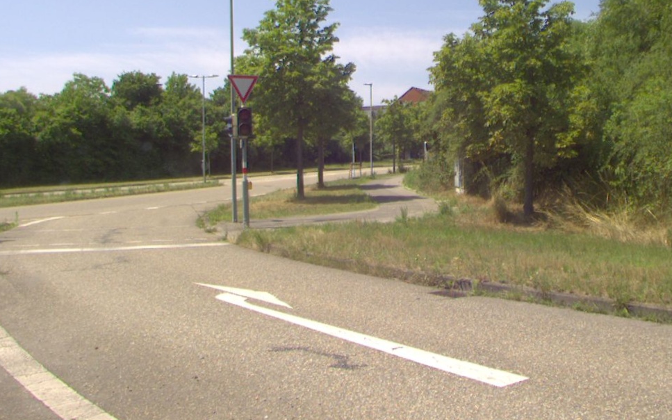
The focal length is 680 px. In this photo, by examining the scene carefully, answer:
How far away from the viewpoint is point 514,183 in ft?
69.4

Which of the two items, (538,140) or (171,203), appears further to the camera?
(171,203)

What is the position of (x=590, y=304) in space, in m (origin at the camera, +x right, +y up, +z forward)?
(2.81, -1.00, 7.44)

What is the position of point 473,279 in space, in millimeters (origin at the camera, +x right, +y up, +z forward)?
(1828, -882, 9001)

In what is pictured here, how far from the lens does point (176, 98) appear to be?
77.6 meters

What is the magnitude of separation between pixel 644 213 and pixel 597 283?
7787mm

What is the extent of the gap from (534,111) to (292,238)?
24.4 ft

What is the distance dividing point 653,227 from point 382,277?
25.0 ft

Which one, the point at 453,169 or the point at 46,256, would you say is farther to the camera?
the point at 453,169

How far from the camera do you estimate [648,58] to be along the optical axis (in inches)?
784

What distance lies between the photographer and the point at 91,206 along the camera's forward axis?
2948 cm

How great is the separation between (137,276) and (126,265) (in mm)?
1469

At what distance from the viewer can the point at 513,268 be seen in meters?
9.45

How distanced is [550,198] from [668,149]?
5.41 meters

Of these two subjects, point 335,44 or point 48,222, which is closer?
point 48,222

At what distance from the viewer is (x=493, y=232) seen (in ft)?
50.1

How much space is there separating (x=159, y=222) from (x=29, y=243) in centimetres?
655

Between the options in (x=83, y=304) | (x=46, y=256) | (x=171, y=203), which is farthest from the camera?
(x=171, y=203)

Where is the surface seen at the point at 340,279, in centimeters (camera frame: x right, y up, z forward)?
(8, -97, 1003)

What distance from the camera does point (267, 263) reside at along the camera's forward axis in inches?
467

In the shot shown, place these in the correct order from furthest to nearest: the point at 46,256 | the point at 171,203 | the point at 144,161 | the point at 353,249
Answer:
the point at 144,161 > the point at 171,203 > the point at 46,256 > the point at 353,249

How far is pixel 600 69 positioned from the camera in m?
20.9

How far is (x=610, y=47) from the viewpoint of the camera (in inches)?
825
